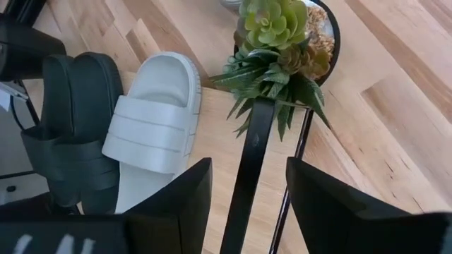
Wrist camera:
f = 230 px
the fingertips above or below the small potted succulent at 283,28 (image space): below
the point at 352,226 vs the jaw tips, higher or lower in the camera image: lower
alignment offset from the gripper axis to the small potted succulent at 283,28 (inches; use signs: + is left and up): [-1.4, +2.6]
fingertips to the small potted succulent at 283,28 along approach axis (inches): 4.8
